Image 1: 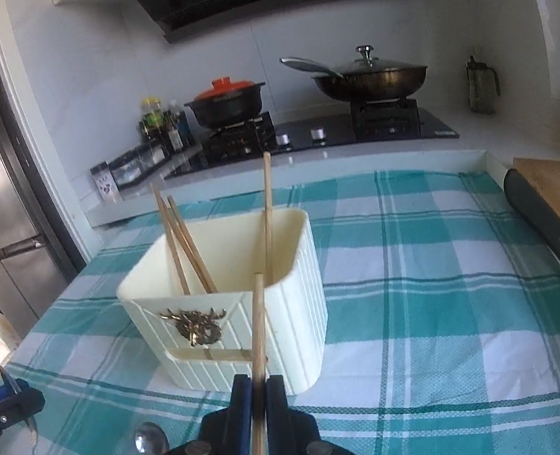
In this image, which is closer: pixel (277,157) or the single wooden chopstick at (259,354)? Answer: The single wooden chopstick at (259,354)
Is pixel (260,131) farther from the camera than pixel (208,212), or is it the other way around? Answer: Pixel (260,131)
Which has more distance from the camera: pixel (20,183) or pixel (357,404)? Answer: Pixel (20,183)
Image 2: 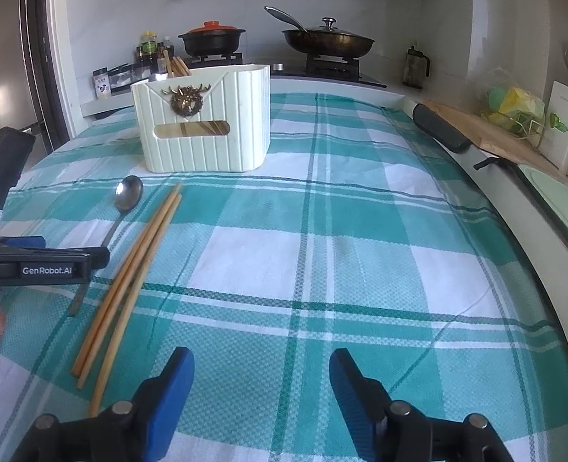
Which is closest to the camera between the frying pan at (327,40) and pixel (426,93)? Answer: The frying pan at (327,40)
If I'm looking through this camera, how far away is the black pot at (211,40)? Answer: Approx. 82 cm
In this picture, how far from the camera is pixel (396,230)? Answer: Approx. 26 cm
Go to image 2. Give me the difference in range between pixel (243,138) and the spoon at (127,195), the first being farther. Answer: Approx. 4 cm
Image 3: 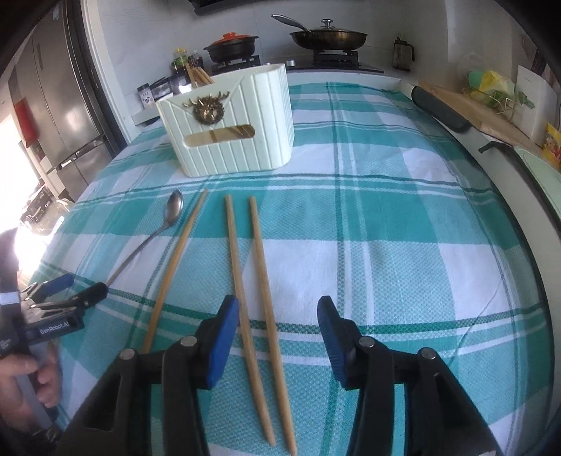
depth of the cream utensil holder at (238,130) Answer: Approx. 22 cm
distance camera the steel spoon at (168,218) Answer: Approx. 23 cm
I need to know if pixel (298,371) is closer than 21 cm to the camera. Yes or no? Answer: Yes
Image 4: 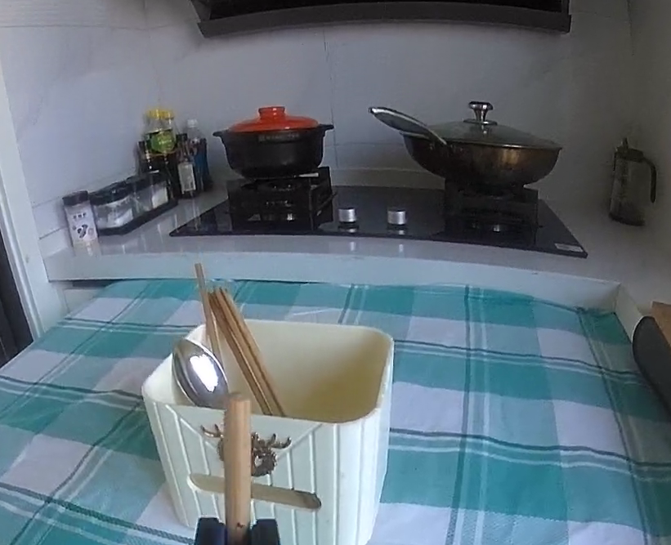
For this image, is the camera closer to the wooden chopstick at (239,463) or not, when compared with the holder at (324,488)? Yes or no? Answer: Yes
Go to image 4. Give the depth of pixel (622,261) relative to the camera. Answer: Approx. 78 cm
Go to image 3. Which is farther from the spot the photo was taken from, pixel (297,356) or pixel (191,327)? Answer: Pixel (191,327)
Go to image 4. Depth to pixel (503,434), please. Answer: Approx. 45 cm
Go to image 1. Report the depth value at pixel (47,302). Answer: Approx. 105 cm
